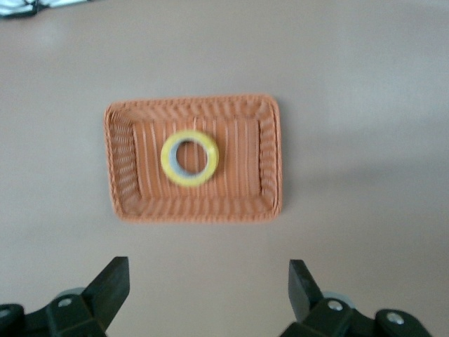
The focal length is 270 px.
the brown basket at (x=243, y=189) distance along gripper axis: 0.428 m
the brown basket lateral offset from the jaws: 0.047 m right
